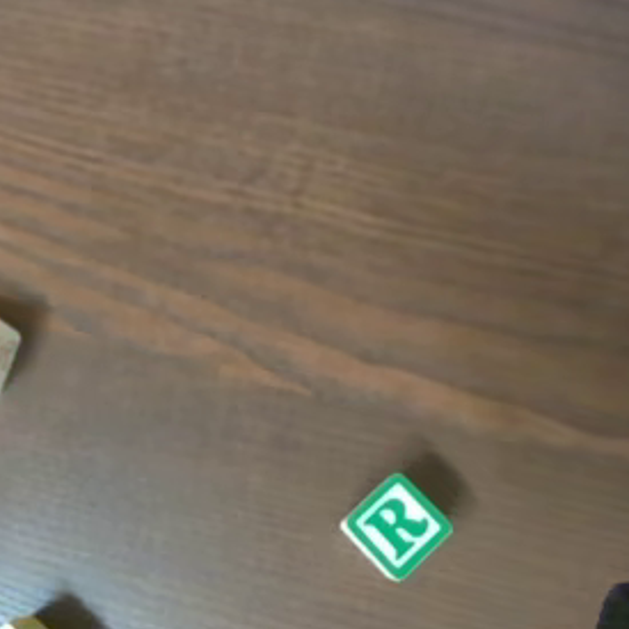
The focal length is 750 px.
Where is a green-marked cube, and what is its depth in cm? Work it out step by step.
Position in the image: (399, 527)
Opposite edges: (368, 499), (426, 557)
Apparent span = √((426 − 368)² + (557 − 499)²) = 82 px
Actual span ≈ 3.0 cm
Distance from the camera = focal length × actual span ÷ apparent span = 750 × 3.0 ÷ 82 = 27.4 cm
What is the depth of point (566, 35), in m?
0.348
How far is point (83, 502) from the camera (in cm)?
32.1
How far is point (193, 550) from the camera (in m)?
0.312
